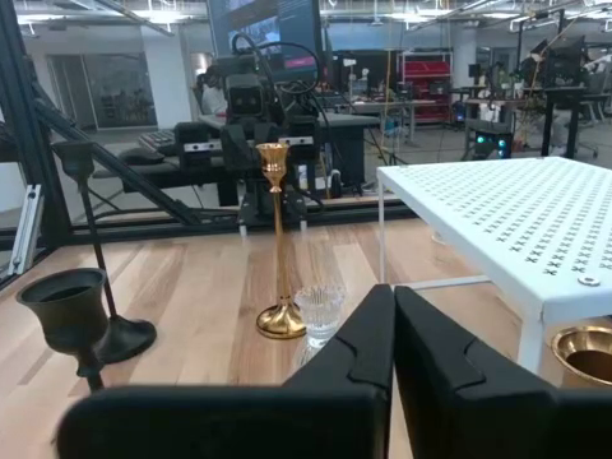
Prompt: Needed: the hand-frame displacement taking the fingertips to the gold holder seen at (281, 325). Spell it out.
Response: left by nine centimetres; down by nineteen centimetres; forward by twenty-seven centimetres

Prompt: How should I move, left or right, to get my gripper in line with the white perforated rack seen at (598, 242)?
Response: right

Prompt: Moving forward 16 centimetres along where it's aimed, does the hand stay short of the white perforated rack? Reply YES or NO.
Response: NO

